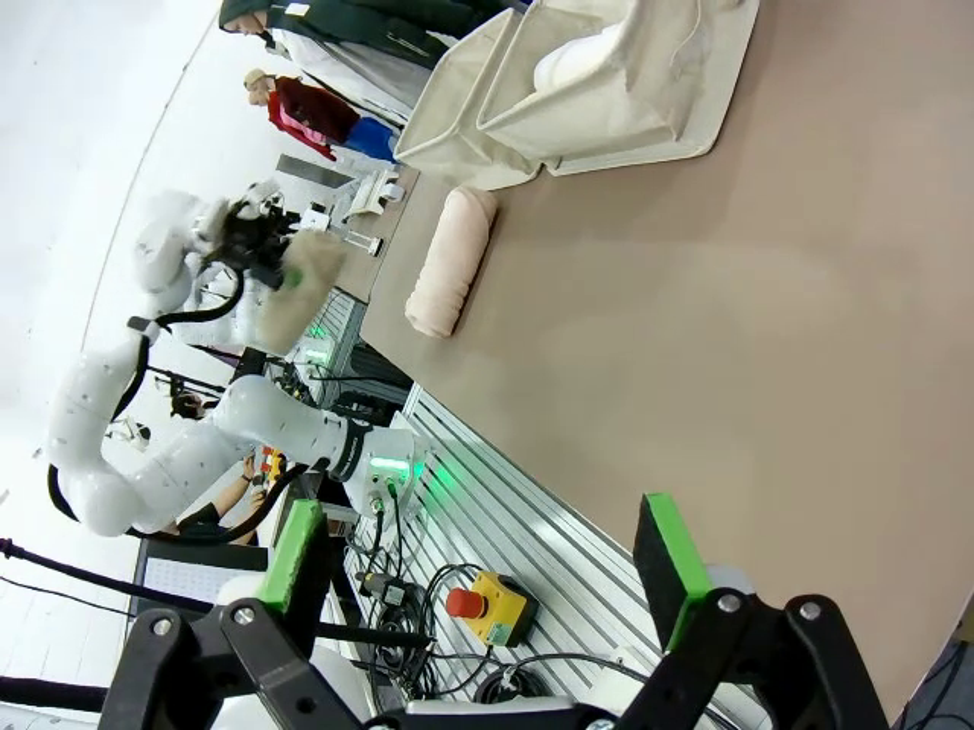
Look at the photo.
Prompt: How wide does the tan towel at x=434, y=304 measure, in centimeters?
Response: 7.1 centimeters

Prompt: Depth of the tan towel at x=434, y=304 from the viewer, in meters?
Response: 0.743 meters

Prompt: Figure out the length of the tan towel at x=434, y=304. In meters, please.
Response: 0.215 meters

